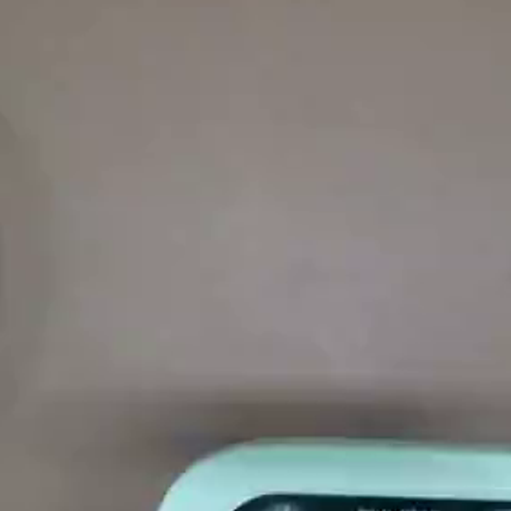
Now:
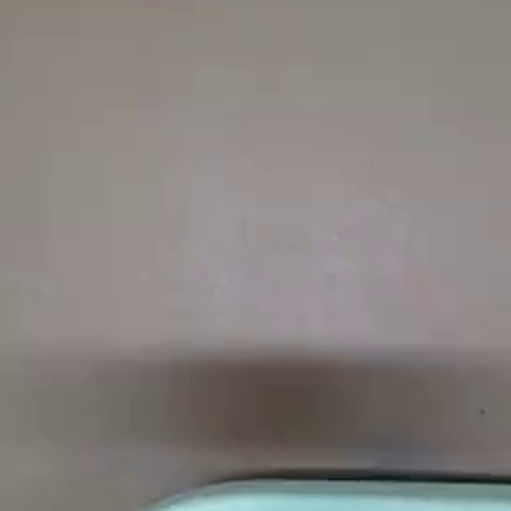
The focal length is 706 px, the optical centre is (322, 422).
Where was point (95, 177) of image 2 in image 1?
[160, 221]
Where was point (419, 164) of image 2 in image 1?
[397, 212]
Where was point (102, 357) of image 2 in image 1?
[163, 353]
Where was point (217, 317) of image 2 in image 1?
[248, 323]
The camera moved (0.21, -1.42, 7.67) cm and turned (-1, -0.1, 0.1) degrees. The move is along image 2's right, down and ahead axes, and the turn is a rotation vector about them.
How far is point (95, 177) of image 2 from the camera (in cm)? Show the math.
Match in image 1: (160, 221)
Lens distortion: small
With the camera's turn undone = (160, 221) rotated by (1, 0.1, -0.1) degrees = (160, 208)
Parallax in x = 160 - 95 = 65 px
Pixels from centre = 160 - 322 = -162 px
Depth = (focal length * move right - pixels from centre * move ahead) / parallax = (706 * 0.21 - (-162) * 7.67) / 65 = (148.26 - (-1242.54)) / 65 = 1390.8 / 65 = 21.4 cm
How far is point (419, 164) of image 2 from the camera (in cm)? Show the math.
Match in image 1: (397, 212)
Lens distortion: small
With the camera's turn undone = (397, 212) rotated by (1, 0.1, -0.1) degrees = (398, 198)
Parallax in y = 198 - 164 = 34 px
Pixels from centre = 198 - 422 = -224 px
Depth = (focal length * move down - pixels from centre * move ahead) / parallax = (706 * (-1.42) - (-224) * 7.67) / 34 = (-1002.52 - (-1718.08)) / 34 = 715.56 / 34 = 21.0 cm
